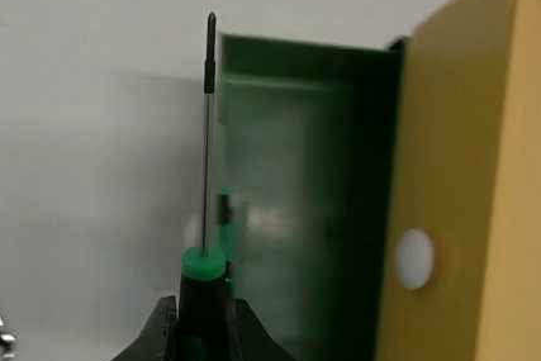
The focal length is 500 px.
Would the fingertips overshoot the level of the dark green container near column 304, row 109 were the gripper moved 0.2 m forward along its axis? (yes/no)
Yes.
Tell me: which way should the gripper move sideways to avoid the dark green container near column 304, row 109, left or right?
Left.
